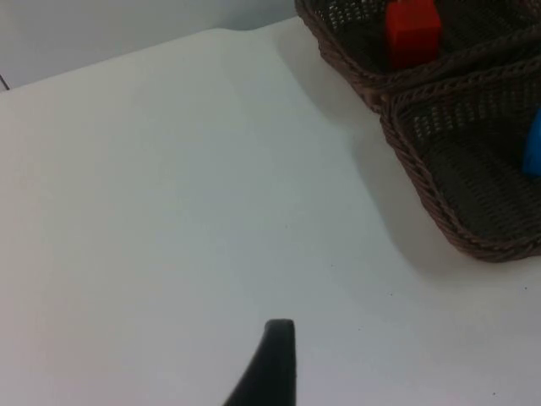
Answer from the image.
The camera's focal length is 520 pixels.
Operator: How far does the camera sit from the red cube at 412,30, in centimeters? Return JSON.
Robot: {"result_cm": 54.1}
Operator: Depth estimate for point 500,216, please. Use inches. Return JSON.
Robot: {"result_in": 18.3}
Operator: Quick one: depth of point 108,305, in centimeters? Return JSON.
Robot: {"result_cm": 46.6}
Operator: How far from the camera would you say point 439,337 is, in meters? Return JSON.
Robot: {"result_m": 0.422}
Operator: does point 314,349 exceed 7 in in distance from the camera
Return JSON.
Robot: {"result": true}
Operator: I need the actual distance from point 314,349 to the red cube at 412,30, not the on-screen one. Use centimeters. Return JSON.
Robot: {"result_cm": 34.1}
